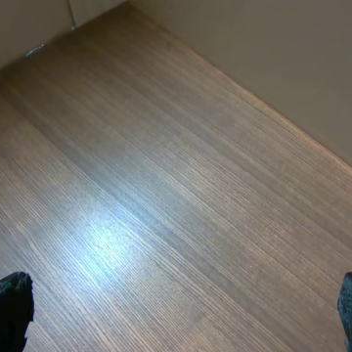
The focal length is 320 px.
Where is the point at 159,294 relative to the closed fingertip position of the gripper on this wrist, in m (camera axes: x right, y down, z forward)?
(-0.021, 0.099, 0.262)

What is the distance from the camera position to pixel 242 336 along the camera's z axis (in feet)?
1.104

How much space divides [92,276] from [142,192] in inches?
4.66

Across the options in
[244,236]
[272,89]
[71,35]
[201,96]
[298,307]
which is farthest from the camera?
[71,35]

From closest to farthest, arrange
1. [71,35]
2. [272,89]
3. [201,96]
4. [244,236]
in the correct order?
1. [244,236]
2. [272,89]
3. [201,96]
4. [71,35]

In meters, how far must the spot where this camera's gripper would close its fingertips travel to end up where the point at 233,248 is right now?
0.298

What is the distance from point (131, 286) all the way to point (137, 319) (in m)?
0.035

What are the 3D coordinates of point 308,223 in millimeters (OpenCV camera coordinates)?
(168, 60, 396)

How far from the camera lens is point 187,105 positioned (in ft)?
1.592

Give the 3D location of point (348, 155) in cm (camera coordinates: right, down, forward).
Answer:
(23.7, -2.7, 42.4)

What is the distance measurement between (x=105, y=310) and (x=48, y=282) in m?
0.074

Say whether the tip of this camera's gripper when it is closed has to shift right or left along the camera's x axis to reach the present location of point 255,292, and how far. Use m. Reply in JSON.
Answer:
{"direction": "right", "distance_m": 0.088}

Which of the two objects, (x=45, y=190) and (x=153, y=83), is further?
(x=153, y=83)

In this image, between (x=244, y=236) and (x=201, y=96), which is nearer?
(x=244, y=236)

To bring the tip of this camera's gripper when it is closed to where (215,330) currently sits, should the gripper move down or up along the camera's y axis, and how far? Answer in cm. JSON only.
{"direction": "down", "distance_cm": 13.3}

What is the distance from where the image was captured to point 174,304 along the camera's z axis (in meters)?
0.352

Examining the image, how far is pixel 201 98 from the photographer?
49.3cm

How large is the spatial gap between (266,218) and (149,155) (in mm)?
178

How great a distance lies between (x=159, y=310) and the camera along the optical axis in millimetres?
349

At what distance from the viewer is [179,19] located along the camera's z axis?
51.5 cm

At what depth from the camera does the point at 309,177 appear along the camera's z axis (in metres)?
0.427

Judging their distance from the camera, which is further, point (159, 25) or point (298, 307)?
point (159, 25)

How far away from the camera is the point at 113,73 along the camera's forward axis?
0.517 m

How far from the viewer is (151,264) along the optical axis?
37.3 cm

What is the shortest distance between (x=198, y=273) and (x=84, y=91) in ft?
1.063

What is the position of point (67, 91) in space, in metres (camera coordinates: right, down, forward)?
(-0.168, -0.131, 0.498)

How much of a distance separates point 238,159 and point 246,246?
123 millimetres
